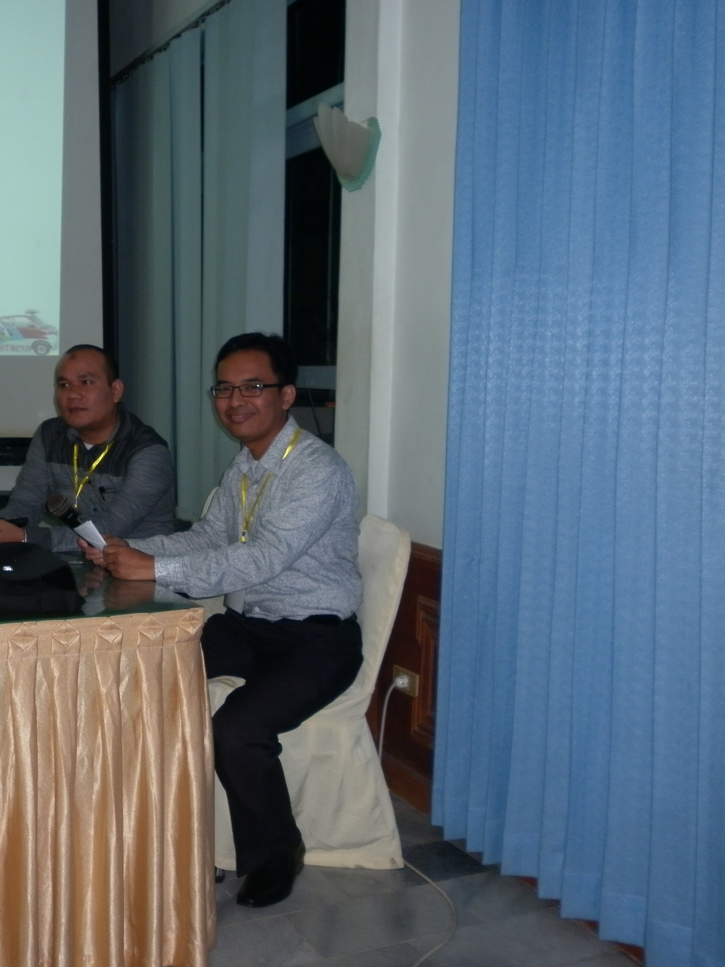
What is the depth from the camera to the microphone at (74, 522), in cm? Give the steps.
Edges: (48, 497), (105, 544)
Actual size parallel to the image plane: about 17.6 cm
Size in the image = sqrt((105 - 48)^2 + (544 - 497)^2) = 74 px
Focal length: about 1040 px
Depth = focal length * actual size / size in the image = 1040 * 17.6 / 74 = 247.4 cm
